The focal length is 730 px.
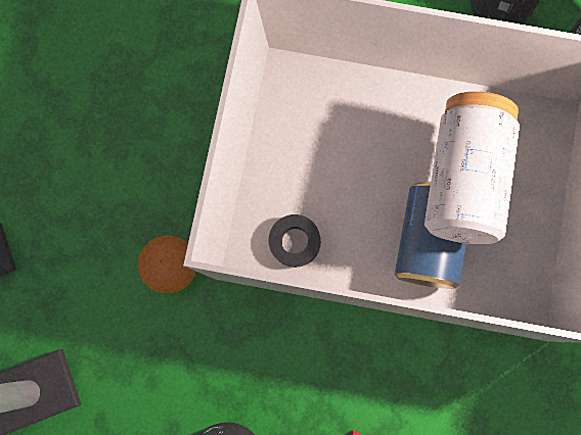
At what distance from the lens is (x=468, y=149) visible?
0.719 m

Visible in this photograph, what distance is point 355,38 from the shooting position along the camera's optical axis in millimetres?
826

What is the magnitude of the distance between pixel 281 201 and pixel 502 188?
0.275m

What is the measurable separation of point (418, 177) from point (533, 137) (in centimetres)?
14.9

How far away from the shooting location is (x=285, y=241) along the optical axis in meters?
0.870

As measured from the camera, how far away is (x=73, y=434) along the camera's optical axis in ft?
2.808

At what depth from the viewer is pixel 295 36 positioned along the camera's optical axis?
33.79 inches

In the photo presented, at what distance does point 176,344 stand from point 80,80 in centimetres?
34.9

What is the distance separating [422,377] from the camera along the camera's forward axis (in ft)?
2.742

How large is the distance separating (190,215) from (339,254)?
0.185 meters

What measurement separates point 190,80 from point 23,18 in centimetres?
22.7

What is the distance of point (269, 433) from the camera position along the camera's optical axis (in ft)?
2.753

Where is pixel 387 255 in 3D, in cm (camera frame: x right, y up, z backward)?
(11.5, -4.6, -85.9)

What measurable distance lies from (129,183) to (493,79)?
456 millimetres

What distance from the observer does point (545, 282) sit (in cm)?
83.9

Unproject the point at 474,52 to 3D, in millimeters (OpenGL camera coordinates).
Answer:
(203, 183, -795)

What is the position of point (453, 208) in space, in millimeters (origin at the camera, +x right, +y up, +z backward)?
(161, 9, -709)

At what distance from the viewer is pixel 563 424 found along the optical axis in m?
0.815
